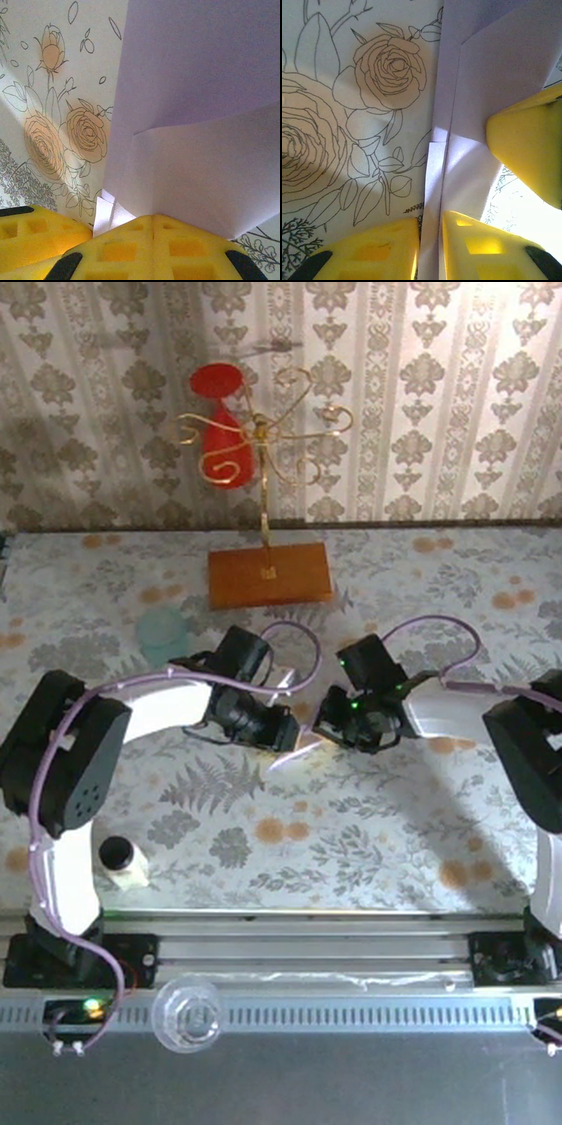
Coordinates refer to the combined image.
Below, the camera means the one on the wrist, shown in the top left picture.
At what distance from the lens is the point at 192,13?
0.057 m

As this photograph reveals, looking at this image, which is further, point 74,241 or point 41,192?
point 41,192

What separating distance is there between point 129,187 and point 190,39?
0.060 m

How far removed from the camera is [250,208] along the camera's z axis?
0.205ft

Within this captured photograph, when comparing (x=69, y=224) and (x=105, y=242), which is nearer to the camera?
(x=105, y=242)

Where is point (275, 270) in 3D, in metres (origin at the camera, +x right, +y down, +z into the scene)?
(0.042, 0.041, 0.068)

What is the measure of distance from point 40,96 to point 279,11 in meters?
0.106

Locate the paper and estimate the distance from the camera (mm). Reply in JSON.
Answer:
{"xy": [224, 105], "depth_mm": 59}

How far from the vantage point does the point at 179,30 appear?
0.061 meters

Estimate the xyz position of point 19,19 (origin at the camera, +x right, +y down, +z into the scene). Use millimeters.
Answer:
(-56, -56, 108)

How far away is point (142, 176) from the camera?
0.282 ft

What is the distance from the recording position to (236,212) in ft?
0.215

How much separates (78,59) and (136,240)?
71 mm

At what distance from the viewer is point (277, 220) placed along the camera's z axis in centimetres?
6.3

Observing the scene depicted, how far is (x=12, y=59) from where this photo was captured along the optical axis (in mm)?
123

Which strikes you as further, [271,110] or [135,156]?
[135,156]

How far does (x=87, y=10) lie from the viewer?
0.082 metres

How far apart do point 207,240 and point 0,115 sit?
0.484ft
